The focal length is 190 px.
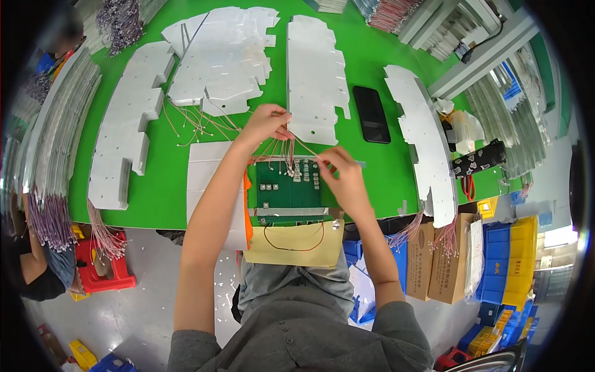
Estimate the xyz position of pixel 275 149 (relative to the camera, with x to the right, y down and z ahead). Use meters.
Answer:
(-0.034, -0.074, 0.359)

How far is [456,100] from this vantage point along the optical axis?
56.9 cm

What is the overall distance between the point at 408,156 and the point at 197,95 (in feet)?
1.719

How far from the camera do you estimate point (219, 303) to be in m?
0.885

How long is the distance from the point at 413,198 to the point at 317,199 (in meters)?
0.251

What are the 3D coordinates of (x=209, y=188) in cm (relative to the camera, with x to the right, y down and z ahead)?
(-12.4, 0.1, 26.4)

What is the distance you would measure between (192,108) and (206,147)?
0.326 ft

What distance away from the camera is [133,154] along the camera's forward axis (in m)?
0.266

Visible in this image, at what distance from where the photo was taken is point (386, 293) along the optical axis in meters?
0.312

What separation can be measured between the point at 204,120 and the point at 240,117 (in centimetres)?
7.7

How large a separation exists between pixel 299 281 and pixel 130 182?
0.468 m

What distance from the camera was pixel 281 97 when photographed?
385mm

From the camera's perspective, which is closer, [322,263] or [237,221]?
[237,221]

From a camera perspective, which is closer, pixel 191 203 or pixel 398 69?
pixel 191 203

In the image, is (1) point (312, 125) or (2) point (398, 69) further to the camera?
(2) point (398, 69)

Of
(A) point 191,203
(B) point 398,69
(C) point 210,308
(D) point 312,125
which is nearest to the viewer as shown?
(C) point 210,308

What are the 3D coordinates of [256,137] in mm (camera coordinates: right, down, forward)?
(-58, -80, 290)

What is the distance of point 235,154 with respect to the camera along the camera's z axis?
27.2cm

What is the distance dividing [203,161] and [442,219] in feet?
1.764

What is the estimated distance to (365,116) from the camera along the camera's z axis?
41.1 centimetres

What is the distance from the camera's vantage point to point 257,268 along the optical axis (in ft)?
1.505

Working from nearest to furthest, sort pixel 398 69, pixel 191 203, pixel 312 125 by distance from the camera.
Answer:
1. pixel 191 203
2. pixel 312 125
3. pixel 398 69

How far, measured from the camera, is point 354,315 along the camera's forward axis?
2.717ft
